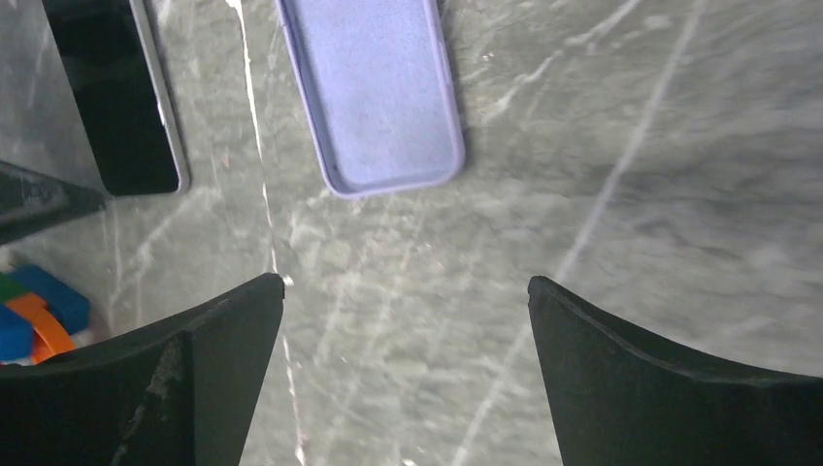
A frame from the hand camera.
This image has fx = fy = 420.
How distant is the lilac case near (367, 49) from the gripper fingertips? [centimeters] No need to be exact. Write numbers in words.
Twelve centimetres.
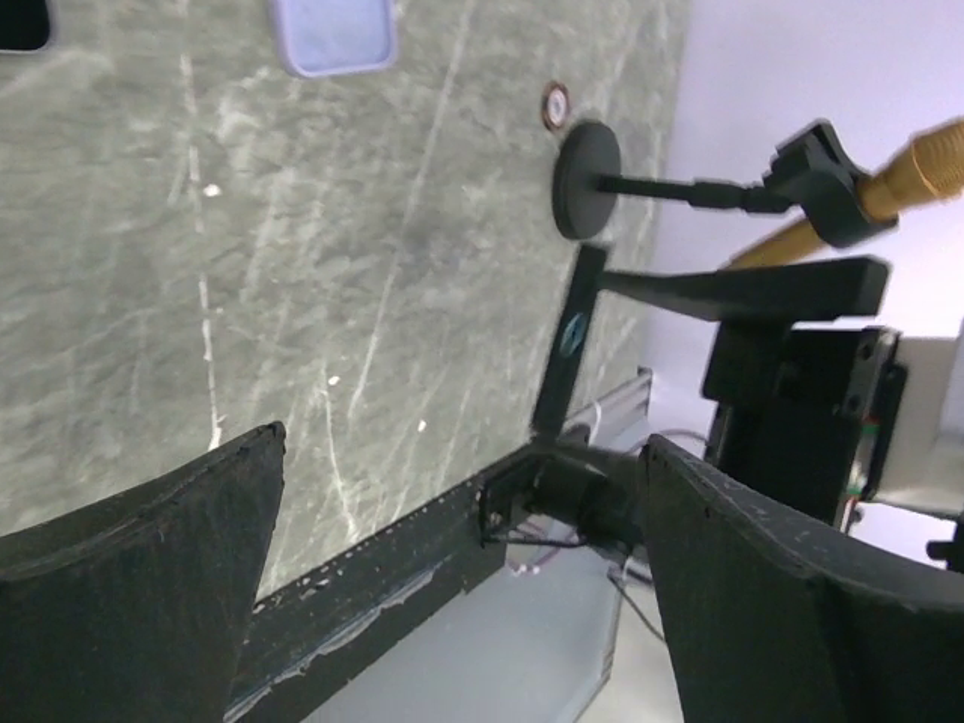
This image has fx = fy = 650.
How distant is the lilac case near (335, 33) from the gripper fingertips? [centimeters] No need to be exact. Write numbers in words.
Thirty centimetres.
